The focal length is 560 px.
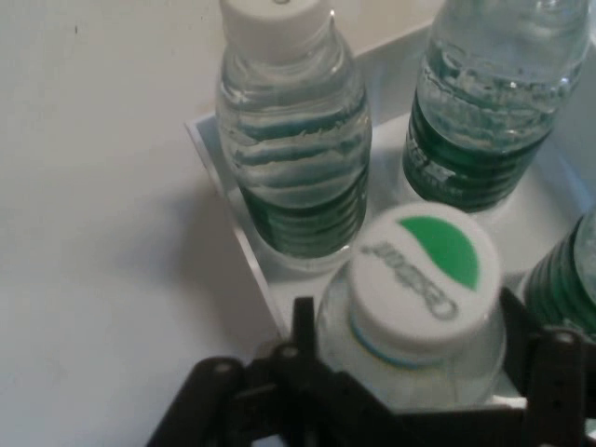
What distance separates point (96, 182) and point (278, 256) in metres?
0.13

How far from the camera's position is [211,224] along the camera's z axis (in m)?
0.33

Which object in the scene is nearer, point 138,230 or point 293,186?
point 293,186

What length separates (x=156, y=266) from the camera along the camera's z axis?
12.75 inches

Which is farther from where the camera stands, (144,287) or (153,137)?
(153,137)

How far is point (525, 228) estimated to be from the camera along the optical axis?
12.64 inches

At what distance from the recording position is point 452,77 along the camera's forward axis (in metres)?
0.21

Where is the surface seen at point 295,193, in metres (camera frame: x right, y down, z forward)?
(-0.001, -0.012, 0.219)

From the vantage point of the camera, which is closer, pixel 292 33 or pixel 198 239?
pixel 292 33

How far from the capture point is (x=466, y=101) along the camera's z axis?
0.22 meters

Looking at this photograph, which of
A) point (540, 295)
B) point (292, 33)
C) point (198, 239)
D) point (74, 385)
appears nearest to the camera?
point (292, 33)

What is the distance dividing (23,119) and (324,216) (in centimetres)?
23.6

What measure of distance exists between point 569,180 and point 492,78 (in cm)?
15.4

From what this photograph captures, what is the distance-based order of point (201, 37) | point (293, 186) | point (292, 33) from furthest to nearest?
1. point (201, 37)
2. point (293, 186)
3. point (292, 33)

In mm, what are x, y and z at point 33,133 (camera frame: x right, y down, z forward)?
(-169, -57, 363)

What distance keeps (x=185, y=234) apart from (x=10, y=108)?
15.2 centimetres

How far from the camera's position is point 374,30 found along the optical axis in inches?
15.10

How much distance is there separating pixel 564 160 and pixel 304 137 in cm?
20.8

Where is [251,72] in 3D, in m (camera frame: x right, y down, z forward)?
(-0.014, -0.046, 0.172)

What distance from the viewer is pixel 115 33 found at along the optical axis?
392 millimetres

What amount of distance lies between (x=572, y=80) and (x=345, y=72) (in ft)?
0.29

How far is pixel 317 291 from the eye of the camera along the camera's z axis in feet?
1.02

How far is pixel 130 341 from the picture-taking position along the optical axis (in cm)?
30.8
